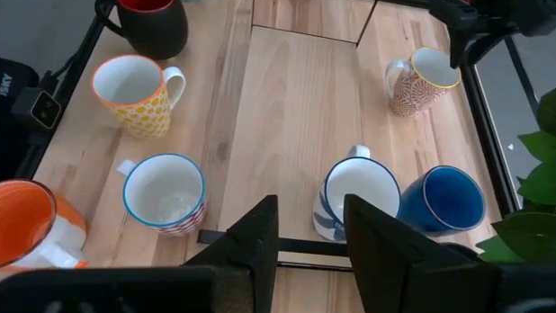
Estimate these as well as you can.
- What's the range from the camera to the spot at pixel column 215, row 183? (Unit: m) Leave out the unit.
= 0.444
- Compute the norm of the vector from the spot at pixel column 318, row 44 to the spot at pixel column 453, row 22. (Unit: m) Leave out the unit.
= 0.232
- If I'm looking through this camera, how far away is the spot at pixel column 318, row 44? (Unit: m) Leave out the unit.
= 0.544
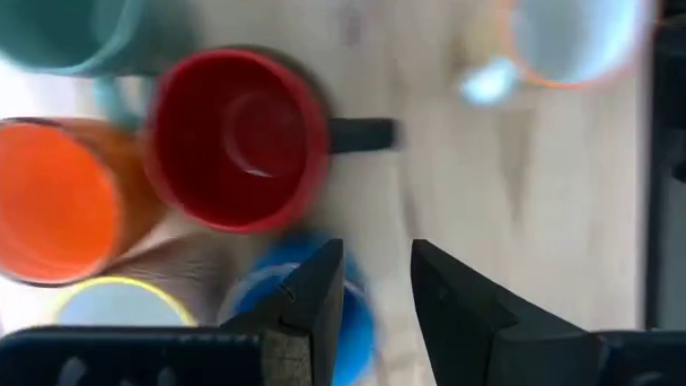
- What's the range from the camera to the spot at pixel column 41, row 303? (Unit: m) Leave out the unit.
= 0.349
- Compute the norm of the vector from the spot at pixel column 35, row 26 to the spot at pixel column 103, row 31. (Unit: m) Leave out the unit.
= 0.062
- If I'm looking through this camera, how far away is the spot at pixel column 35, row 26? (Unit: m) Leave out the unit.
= 0.205
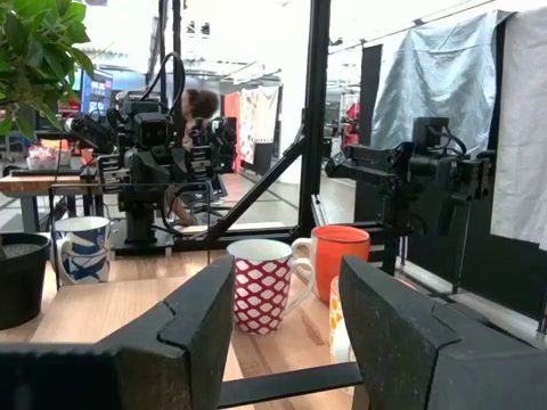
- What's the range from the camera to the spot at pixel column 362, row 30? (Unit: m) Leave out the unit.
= 3.637
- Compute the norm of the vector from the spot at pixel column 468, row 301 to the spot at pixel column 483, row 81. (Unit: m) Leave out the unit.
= 1.398
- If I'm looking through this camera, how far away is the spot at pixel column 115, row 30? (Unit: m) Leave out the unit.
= 3.827
